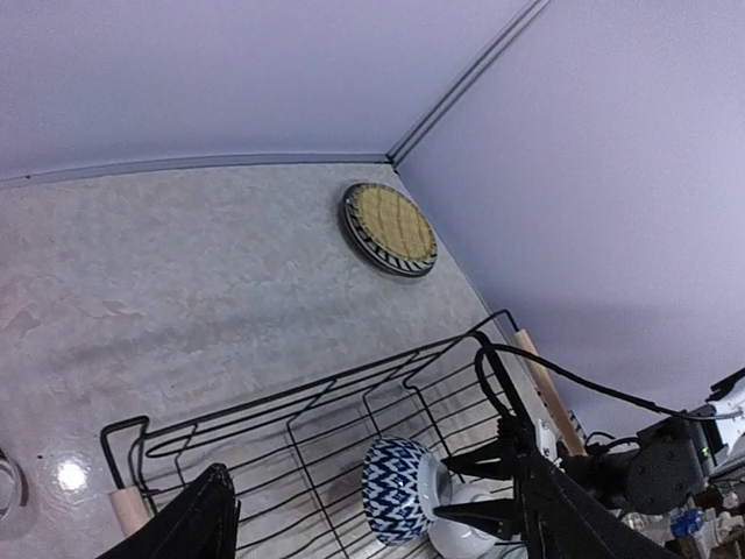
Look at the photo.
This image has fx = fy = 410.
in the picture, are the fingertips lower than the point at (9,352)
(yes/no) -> yes
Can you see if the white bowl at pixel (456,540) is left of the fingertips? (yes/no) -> no
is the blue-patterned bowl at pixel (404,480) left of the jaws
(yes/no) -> no
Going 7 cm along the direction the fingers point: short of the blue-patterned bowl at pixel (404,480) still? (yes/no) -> yes
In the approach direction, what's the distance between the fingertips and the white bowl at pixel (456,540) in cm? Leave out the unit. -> 17.7
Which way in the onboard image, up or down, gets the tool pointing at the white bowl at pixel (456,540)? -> down
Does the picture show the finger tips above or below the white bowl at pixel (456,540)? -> above
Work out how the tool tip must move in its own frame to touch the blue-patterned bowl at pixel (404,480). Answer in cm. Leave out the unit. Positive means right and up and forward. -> [2.7, -22.2, 16.3]
